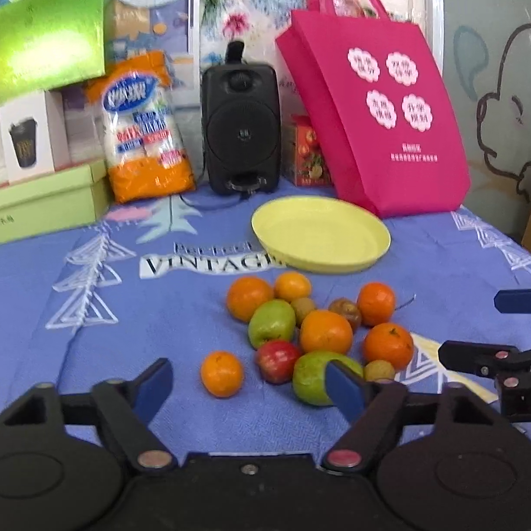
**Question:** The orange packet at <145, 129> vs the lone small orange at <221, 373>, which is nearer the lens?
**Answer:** The lone small orange.

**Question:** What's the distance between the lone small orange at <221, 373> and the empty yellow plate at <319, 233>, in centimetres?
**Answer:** 27.9 cm.

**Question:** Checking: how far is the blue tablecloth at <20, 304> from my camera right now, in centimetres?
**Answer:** 30.6 cm.

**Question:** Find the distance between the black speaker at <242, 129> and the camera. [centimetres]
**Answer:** 48.2 cm.

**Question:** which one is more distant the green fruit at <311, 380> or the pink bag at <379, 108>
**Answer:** The pink bag.

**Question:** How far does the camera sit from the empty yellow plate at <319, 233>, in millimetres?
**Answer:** 434 mm.

